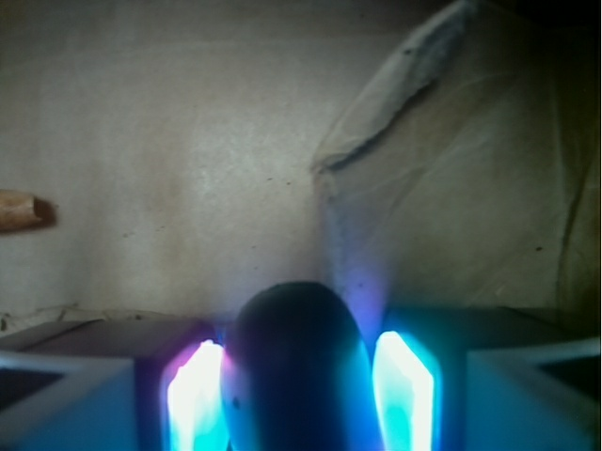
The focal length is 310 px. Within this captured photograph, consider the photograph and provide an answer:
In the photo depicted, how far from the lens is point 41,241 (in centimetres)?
6.8

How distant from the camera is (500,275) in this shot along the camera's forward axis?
0.205 ft

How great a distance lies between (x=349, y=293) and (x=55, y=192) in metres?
0.070

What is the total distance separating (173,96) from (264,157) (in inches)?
0.97

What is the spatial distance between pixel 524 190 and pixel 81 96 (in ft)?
0.324

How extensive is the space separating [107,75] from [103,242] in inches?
1.51

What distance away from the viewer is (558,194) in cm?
5.9

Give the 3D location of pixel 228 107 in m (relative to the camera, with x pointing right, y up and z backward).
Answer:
(-0.013, 0.027, -0.067)

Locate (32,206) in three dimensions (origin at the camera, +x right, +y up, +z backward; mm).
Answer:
(-56, 5, -65)

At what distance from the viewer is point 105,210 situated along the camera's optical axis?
68 millimetres

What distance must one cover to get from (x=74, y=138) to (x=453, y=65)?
84 mm

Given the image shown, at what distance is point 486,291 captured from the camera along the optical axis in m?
0.063

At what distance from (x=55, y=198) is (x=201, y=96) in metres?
0.041

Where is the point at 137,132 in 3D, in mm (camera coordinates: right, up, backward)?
(-33, 22, -68)

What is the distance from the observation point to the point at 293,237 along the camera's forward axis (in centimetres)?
6.7

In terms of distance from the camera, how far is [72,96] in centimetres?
6.8

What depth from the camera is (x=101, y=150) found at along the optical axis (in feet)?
0.224

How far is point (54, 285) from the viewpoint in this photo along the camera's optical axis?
6.8cm
